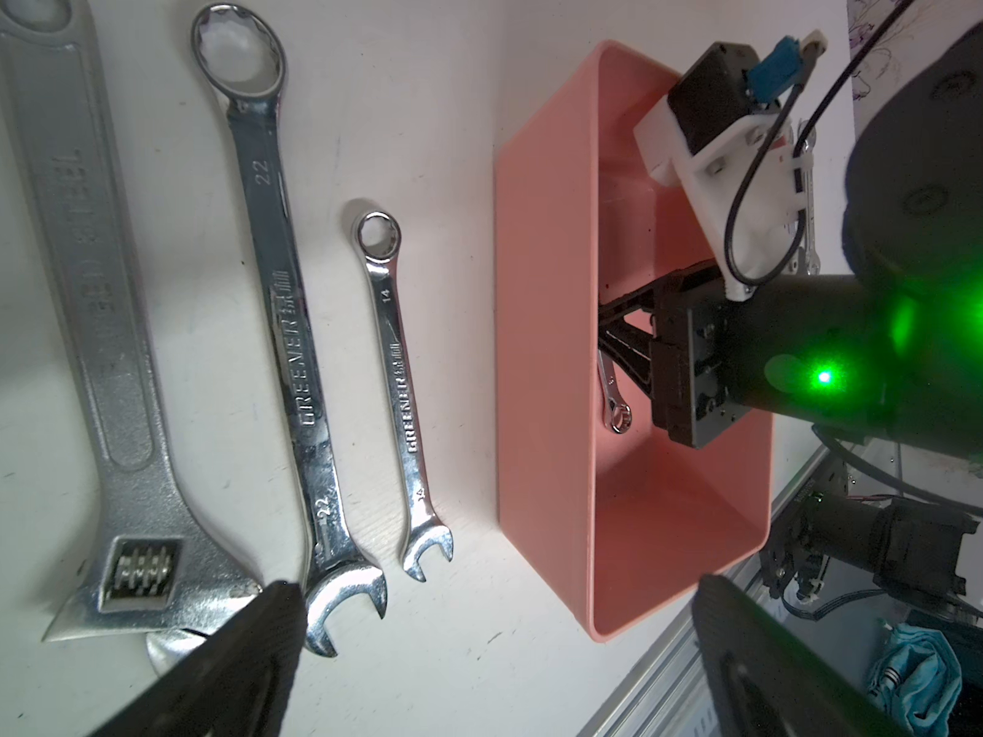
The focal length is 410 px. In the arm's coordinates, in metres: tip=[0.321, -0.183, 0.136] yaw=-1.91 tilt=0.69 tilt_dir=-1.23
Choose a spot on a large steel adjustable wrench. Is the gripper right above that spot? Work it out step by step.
Large steel adjustable wrench: at (163, 579)
Spot straight below the gripper: (365, 462)
Gap right in the picture ≈ -0.076 m
Gap up in the picture ≈ -0.027 m
Picture right, in the arm's axes = (cos(yaw), sin(yaw)) = (cos(-1.91), sin(-1.91)) = (-0.333, -0.943)
Picture up, in the arm's axes = (-sin(yaw), cos(yaw)) = (0.943, -0.333)
Move = gap right × picture right + gap up × picture up = -0.076 × (-0.333, -0.943) + (-0.027) × (0.943, -0.333) = (0.000, 0.081) m
Target = tip + move = (0.321, -0.183) + (0.000, 0.081) = (0.321, -0.102) m
Distance to move = √(0.000² + 0.081²) = 0.081 m
Lined up (within 0.02 m)? 0.081 ≥ 0.02, so no
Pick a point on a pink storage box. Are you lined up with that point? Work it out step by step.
Pink storage box: at (630, 513)
Spot straight below the gripper: (365, 462)
Gap right in the picture ≈ 0.166 m
Gap up in the picture ≈ -0.054 m
Picture right, in the arm's axes = (cos(yaw), sin(yaw)) = (cos(-1.91), sin(-1.91)) = (-0.333, -0.943)
Picture up, in the arm's axes = (-sin(yaw), cos(yaw)) = (0.943, -0.333)
Move = gap right × picture right + gap up × picture up = 0.166 × (-0.333, -0.943) + (-0.054) × (0.943, -0.333) = (-0.106, -0.139) m
Target = tip + move = (0.321, -0.183) + (-0.106, -0.139) = (0.215, -0.322) m
Distance to move = √((-0.106)² + (-0.139)²) = 0.175 m
Lined up (within 0.02 m)? 0.175 ≥ 0.02, so no
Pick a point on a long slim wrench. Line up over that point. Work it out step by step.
Long slim wrench: at (429, 533)
Spot straight below the gripper: (365, 462)
Gap right in the picture ≈ 0.032 m
Gap up in the picture ≈ -0.041 m
Picture right, in the arm's axes = (cos(yaw), sin(yaw)) = (cos(-1.91), sin(-1.91)) = (-0.333, -0.943)
Picture up, in the arm's axes = (-sin(yaw), cos(yaw)) = (0.943, -0.333)
Move = gap right × picture right + gap up × picture up = 0.032 × (-0.333, -0.943) + (-0.041) × (0.943, -0.333) = (-0.049, -0.017) m
Target = tip + move = (0.321, -0.183) + (-0.049, -0.017) = (0.272, -0.200) m
Distance to move = √((-0.049)² + (-0.017)²) = 0.052 m
Lined up to begin with (within 0.02 m)? 0.052 ≥ 0.02, so no
